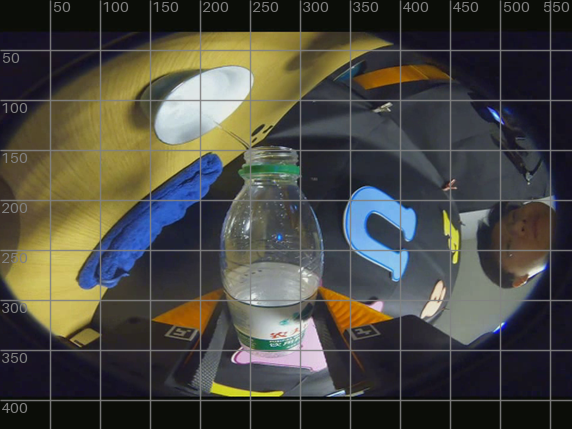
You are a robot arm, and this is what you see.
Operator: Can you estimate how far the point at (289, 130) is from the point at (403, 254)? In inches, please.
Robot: around 24.5 inches
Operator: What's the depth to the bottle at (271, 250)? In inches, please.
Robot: around 3.9 inches
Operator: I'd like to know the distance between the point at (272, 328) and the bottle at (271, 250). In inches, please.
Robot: around 2.5 inches
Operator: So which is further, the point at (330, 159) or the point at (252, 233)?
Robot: the point at (330, 159)
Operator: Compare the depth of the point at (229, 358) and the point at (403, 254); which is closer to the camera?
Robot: the point at (229, 358)
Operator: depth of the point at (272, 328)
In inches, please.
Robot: around 4.1 inches
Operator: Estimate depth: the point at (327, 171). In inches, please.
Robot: around 21.2 inches
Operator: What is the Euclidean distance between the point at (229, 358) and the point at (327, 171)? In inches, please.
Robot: around 26.2 inches
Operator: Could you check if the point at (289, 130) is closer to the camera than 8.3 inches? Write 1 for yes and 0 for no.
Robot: 0
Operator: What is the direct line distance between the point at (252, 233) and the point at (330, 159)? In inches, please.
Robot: around 19.6 inches
